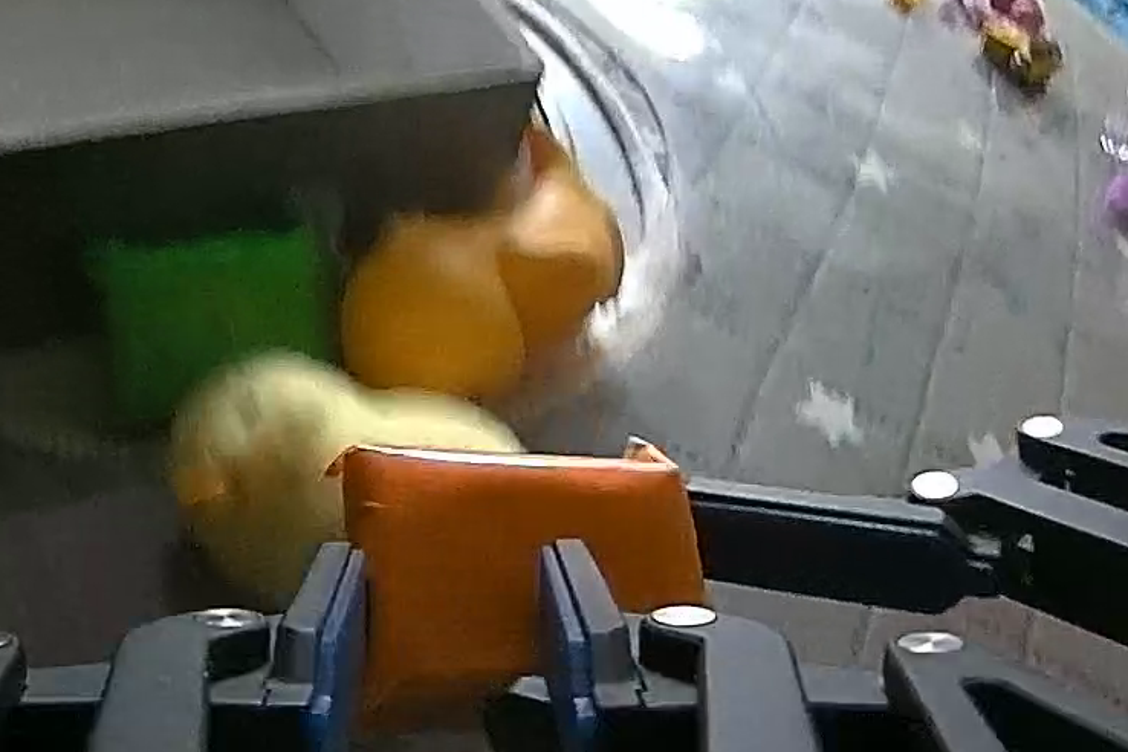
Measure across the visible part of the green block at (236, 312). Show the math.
True size ≈ 5.3 cm
Edges: (108, 337), (327, 295)
Size in pixels = sqrt((327 - 108)^2 + (337 - 295)^2) = 223 px
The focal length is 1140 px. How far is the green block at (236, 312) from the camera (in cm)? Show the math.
Depth = focal length * true size / size in pixels = 1140 * 5.3 / 223 = 27.1 cm
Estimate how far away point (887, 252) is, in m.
0.401
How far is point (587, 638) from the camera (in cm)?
11.4
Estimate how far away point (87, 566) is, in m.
0.234
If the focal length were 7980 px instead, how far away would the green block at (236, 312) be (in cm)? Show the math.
Depth = focal length * true size / size in pixels = 7980 * 5.3 / 223 = 189.7 cm
